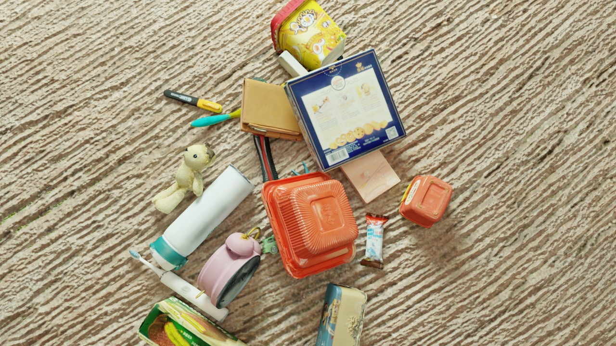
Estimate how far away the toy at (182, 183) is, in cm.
82.9
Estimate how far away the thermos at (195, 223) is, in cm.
82.9
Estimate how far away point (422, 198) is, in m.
0.80
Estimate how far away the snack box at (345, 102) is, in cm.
83.6
